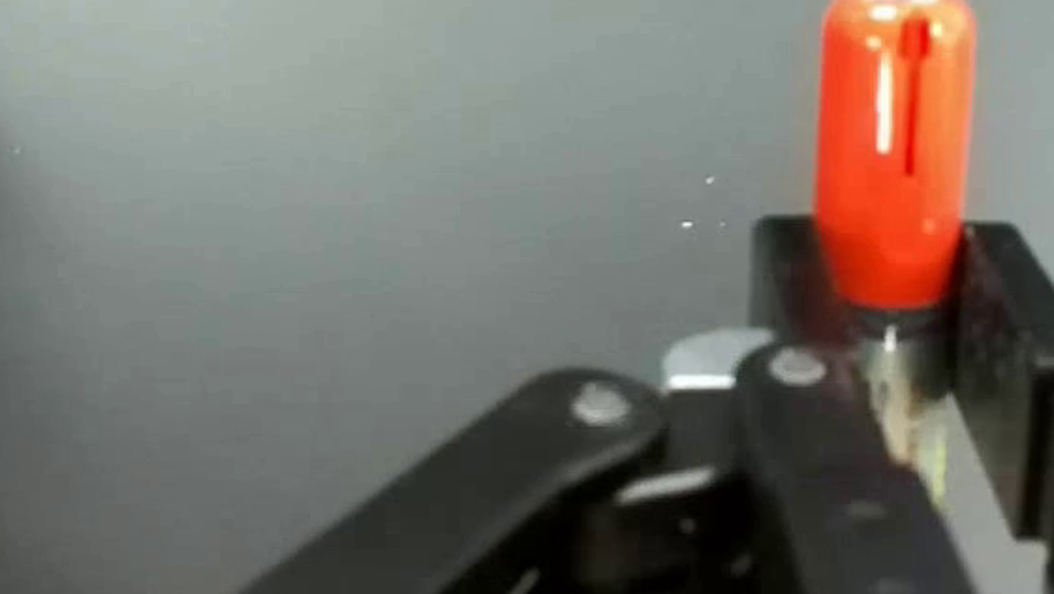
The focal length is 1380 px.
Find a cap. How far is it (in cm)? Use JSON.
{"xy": [895, 141], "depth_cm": 15.5}
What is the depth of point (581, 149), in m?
0.339
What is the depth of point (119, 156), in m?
0.329
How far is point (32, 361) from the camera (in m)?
0.309
